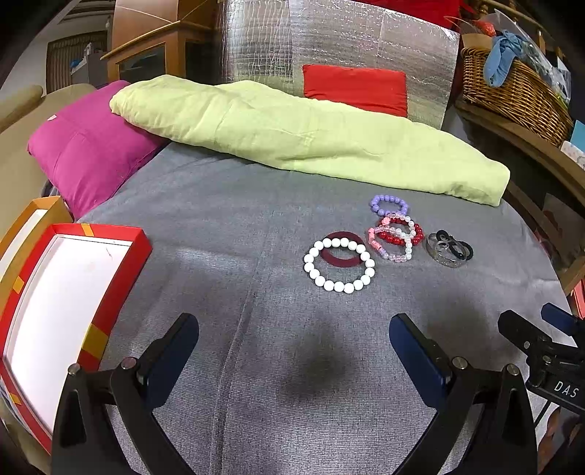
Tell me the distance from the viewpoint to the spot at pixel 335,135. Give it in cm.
33.7cm
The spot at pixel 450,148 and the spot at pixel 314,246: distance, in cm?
39.2cm
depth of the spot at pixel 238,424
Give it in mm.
115mm
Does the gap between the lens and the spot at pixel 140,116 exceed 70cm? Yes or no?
no
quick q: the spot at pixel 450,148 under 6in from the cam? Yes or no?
no
